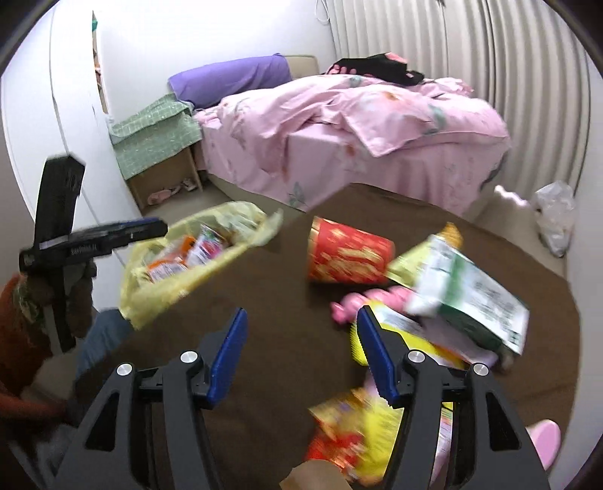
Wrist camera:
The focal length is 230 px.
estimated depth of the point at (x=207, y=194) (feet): 6
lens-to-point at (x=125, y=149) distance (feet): 4
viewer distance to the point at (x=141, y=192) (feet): 6
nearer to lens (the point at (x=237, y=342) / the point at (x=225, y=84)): point at (x=237, y=342)
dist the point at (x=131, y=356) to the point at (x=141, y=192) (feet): 7
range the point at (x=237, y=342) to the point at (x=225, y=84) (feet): 7
